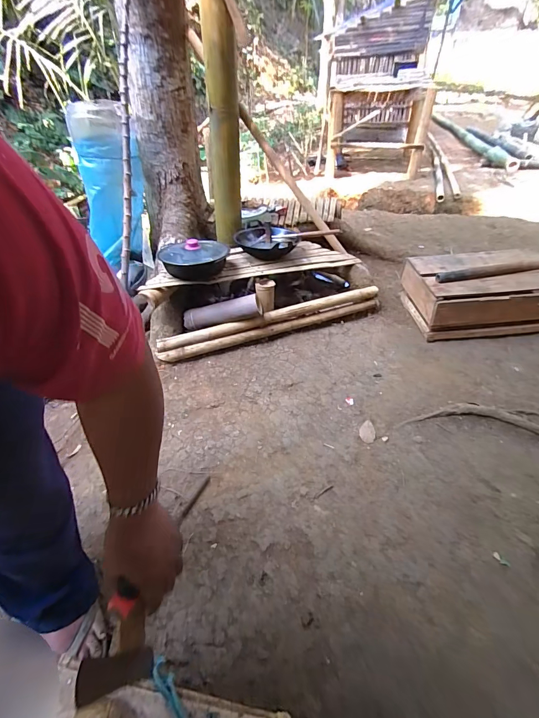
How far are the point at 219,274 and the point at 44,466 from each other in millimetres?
913

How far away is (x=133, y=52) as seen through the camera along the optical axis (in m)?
1.200

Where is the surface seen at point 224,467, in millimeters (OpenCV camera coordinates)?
(-129, 304, 1008)

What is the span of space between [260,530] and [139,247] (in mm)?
1481

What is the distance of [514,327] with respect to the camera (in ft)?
4.576

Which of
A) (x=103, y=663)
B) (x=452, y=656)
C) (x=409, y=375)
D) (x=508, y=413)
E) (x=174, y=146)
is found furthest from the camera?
(x=174, y=146)

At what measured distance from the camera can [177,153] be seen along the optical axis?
1395 mm

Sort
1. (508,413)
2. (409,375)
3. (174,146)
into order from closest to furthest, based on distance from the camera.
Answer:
(508,413) → (409,375) → (174,146)

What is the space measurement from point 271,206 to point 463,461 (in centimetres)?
132.7

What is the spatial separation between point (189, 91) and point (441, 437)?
5.078 feet

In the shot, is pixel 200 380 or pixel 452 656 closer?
pixel 452 656

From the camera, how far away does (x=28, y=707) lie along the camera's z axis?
0.724 metres

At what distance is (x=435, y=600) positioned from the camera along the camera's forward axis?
2.545ft

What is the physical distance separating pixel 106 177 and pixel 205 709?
159.1cm

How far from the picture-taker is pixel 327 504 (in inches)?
36.25

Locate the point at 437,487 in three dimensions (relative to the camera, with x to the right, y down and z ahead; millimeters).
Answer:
(445, 340, 961)

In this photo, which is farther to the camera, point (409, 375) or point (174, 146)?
point (174, 146)

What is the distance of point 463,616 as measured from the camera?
0.755 meters

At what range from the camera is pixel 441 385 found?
123.0 cm

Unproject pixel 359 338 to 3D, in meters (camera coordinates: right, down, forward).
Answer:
(0.363, -0.088, 1.423)

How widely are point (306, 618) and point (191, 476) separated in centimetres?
43.6

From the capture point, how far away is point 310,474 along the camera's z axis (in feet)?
3.244

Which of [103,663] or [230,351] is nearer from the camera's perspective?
[103,663]
